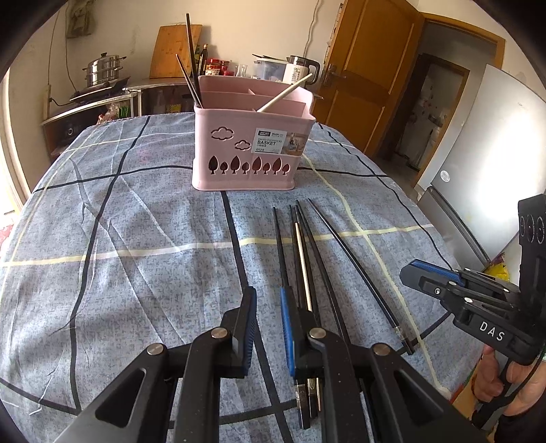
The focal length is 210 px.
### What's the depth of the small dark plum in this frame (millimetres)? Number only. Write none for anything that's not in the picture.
none

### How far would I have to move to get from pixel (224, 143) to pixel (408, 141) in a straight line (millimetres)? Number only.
3754

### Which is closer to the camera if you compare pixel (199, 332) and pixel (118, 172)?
pixel (199, 332)

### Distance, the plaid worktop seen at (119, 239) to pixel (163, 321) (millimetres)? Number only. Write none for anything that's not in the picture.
105

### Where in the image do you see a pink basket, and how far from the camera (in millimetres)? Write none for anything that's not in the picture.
(251, 150), 240 mm

